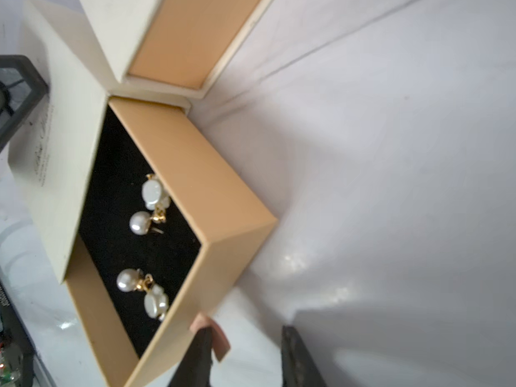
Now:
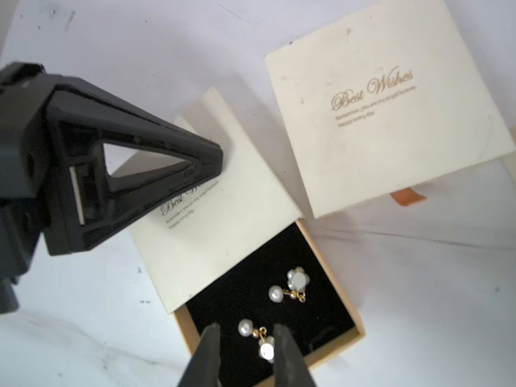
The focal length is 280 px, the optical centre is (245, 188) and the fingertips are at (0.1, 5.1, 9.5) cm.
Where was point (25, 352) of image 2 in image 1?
[60, 346]
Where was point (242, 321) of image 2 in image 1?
[121, 274]
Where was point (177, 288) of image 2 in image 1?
[58, 253]
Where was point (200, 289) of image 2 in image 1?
[71, 246]
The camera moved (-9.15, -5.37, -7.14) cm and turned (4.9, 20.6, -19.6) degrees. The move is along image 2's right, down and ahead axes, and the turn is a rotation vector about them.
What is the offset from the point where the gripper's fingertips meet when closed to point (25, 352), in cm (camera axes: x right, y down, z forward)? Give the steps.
Match in image 1: (60, 346)
Lens distortion: small
With the camera's turn undone = (60, 346) rotated by (-4.9, -20.6, 19.6) degrees = (-247, 331)
Disparity in x = -247 − 25 = -272 px
Pixels from centre = -247 − 245 = -492 px
Depth = (focal length × move right − pixels from centre × move ahead) ÷ disparity = (280 × (-9.15) − (-492) × (-7.14)) ÷ (-272) = (-2562 − 3512.88) ÷ (-272) = -6074.88 ÷ (-272) = 22.3 cm
Right of the camera ≈ -17.5 cm
Down from the camera ≈ 12.3 cm
From the fingertips = (right, down, depth) − fingertips = (-17.5, 12.3, 22.3) − (0.1, 5.1, 9.5) = (-17.6, 7.2, 12.8) cm
If I closed now, would that point be between the fingertips? no
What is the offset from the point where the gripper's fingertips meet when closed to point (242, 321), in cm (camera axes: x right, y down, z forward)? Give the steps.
Match in image 1: (121, 274)
Lens distortion: small
With the camera's turn undone = (121, 274) rotated by (-4.9, -20.6, 19.6) degrees = (-73, 248)
Disparity in x = -73 − 242 = -315 px
Pixels from centre = -73 − 245 = -318 px
Depth = (focal length × move right − pixels from centre × move ahead) ÷ disparity = (280 × (-9.15) − (-318) × (-7.14)) ÷ (-315) = (-2562 − 2270.52) ÷ (-315) = -4832.52 ÷ (-315) = 15.3 cm
Right of the camera ≈ -0.1 cm
Down from the camera ≈ 6.8 cm
From the fingertips = (right, down, depth) − fingertips = (-0.1, 6.8, 15.3) − (0.1, 5.1, 9.5) = (-0.2, 1.7, 5.8) cm
If I closed now, would that point be between the fingertips? no
